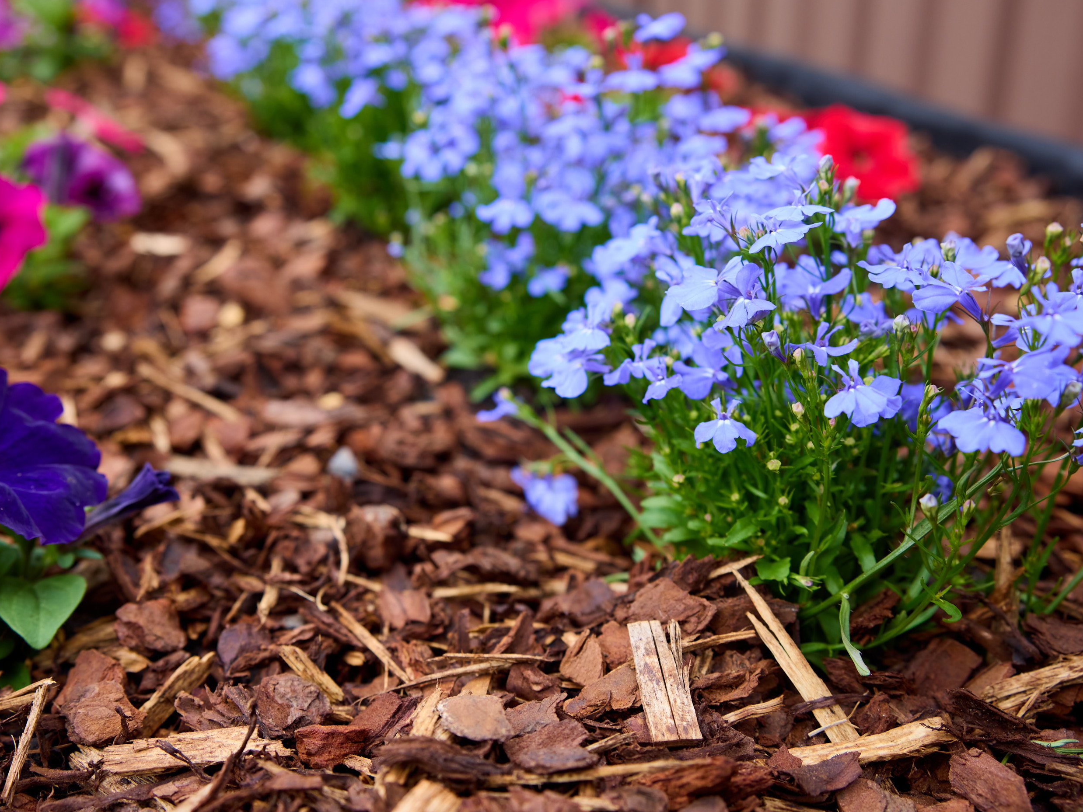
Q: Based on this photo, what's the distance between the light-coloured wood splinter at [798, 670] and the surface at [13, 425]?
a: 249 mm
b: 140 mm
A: a
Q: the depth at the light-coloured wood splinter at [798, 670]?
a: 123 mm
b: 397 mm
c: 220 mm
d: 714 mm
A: b
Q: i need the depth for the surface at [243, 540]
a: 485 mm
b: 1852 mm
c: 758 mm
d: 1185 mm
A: a
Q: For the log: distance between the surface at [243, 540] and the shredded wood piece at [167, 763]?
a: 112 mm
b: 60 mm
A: a
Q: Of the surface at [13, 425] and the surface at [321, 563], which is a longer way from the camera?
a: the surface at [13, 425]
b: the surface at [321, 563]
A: b
